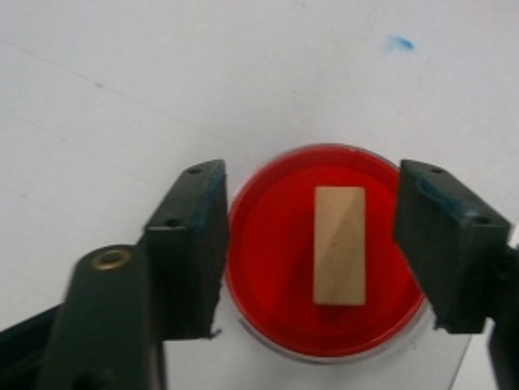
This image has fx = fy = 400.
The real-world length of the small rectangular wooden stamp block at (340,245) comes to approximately 1.4 in.
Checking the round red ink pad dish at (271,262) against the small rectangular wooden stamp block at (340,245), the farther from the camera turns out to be the round red ink pad dish.
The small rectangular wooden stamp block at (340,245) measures 0.6 in across.
